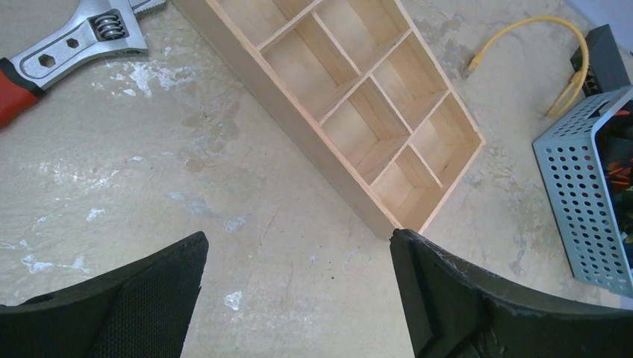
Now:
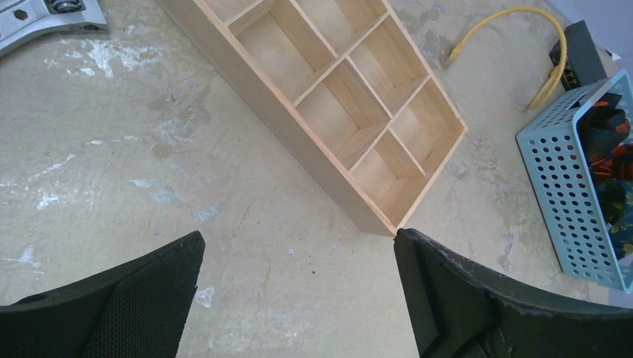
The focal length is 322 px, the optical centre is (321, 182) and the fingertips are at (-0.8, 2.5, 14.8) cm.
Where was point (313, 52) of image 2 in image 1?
[337, 68]
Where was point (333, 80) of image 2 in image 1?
[355, 95]
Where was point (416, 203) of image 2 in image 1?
[433, 214]
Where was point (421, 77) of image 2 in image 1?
[441, 91]
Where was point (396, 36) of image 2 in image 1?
[418, 51]
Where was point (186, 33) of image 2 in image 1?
[217, 52]
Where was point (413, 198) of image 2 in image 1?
[430, 208]
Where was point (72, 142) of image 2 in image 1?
[116, 159]
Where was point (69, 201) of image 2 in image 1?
[113, 212]
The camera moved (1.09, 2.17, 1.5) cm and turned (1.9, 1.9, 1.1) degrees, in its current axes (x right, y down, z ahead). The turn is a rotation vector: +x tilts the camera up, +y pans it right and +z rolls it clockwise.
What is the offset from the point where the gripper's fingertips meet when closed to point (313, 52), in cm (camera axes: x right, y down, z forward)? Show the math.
In image 1: (337, 68)
Lens distortion: small
With the camera's turn undone = (337, 68) rotated by (-1.9, -1.9, -1.1) degrees = (324, 80)
Disparity in y = 80 − 52 = 28 px
Pixels from centre = 80 − 182 = -102 px
Depth = (focal length × move down − pixels from centre × move ahead) / disparity = (322 × 2.17 − (-102) × 1.5) / 28 = (698.74 − (-153)) / 28 = 851.74 / 28 = 30.4 cm
Right of the camera = (x − centre x) × depth / focal length = (313 − 321) × 30.4 / 322 = -0.8 cm
Down from the camera = (y − centre y) × depth / focal length = (52 − 182) × 30.4 / 322 = -12.3 cm
Offset = (right, down, depth) − fingertips = (-0.8, -12.3, 30.4) − (-0.8, 2.5, 14.8) = (0.0, -14.8, 15.6) cm
Would the fingertips close on that exact spot? no
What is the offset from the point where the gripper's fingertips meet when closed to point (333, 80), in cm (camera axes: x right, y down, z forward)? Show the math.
In image 1: (355, 95)
Lens distortion: small
With the camera's turn undone = (355, 95) rotated by (-1.9, -1.9, -1.1) degrees = (342, 106)
Disparity in y = 106 − 80 = 26 px
Pixels from centre = 106 − 182 = -76 px
Depth = (focal length × move down − pixels from centre × move ahead) / disparity = (322 × 2.17 − (-76) × 1.5) / 26 = (698.74 − (-114)) / 26 = 812.74 / 26 = 31.3 cm
Right of the camera = (x − centre x) × depth / focal length = (333 − 321) × 31.3 / 322 = 1.2 cm
Down from the camera = (y − centre y) × depth / focal length = (80 − 182) × 31.3 / 322 = -9.9 cm
Offset = (right, down, depth) − fingertips = (1.2, -9.9, 31.3) − (-0.8, 2.5, 14.8) = (2.0, -12.4, 16.5) cm
Would the fingertips close on that exact spot? no
